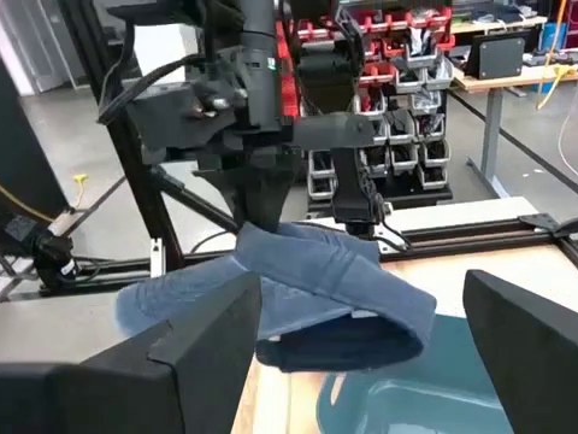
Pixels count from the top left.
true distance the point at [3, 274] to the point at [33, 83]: 4.13 metres.
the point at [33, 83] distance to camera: 5.59 metres.
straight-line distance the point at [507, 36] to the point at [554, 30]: 2.99 metres.
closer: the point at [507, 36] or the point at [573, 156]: The point at [507, 36].
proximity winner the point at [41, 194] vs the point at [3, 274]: The point at [3, 274].
